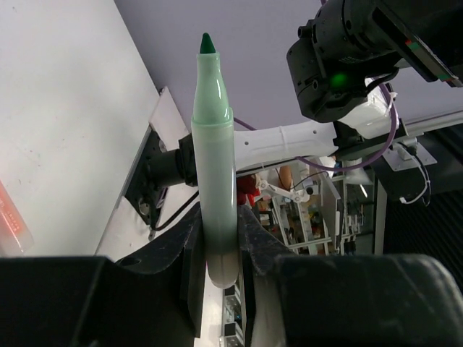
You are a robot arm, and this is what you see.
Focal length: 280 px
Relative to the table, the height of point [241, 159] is 172 mm.
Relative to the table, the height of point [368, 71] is 324 mm.
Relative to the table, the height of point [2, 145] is 0 mm.
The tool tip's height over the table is 197 mm.
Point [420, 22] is 304 mm above the table.
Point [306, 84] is 272 mm above the table.
